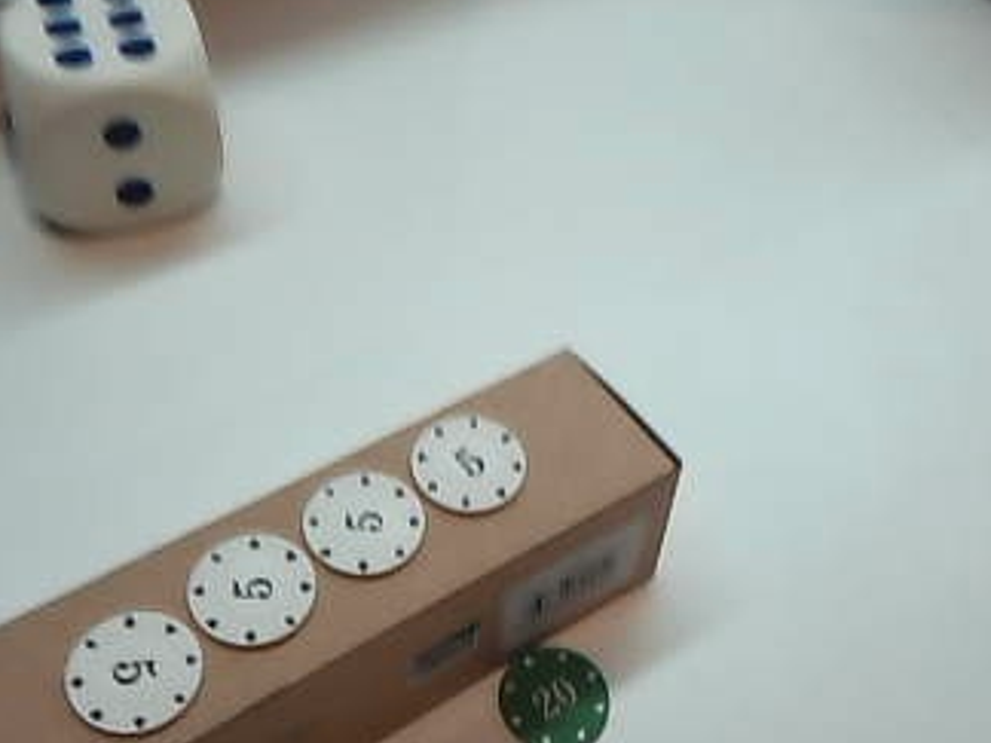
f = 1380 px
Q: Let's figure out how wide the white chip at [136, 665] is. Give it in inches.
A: 1.5 inches
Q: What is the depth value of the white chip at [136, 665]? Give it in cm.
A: 40.5 centimetres
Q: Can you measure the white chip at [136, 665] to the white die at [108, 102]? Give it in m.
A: 0.251 metres
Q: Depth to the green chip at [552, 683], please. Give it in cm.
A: 48.7 centimetres
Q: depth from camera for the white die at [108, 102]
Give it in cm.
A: 56.0 centimetres
